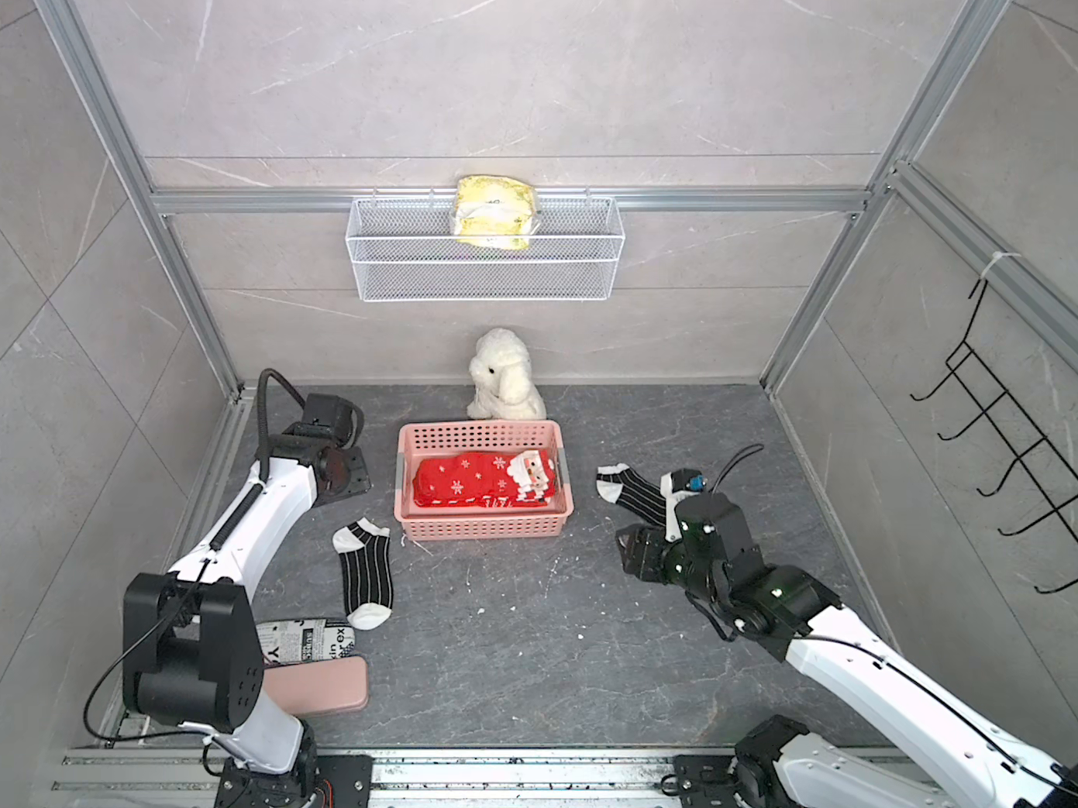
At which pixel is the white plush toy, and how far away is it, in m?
(499, 369), 0.993 m
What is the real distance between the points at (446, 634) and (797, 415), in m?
0.882
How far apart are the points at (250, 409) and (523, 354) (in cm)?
60.5
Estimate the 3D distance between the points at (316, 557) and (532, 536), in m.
0.373
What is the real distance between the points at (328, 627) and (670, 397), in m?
0.821
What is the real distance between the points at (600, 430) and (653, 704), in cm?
51.9
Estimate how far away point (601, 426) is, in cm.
115.9
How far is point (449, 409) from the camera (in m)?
1.187
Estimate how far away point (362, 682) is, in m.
0.817
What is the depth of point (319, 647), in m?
0.843
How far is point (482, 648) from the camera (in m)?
0.872
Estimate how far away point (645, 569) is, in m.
0.705
